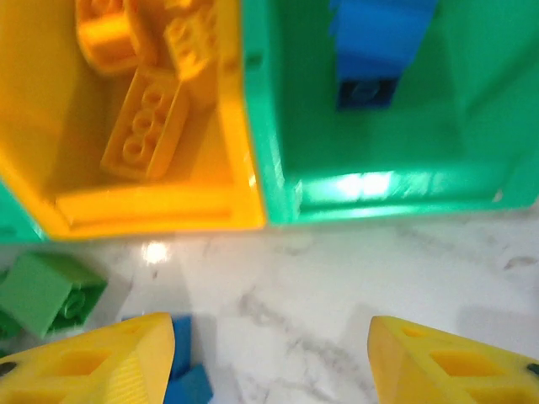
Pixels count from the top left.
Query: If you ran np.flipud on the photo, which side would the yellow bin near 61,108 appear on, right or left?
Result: left
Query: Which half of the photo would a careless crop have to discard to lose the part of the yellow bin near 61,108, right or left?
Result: left
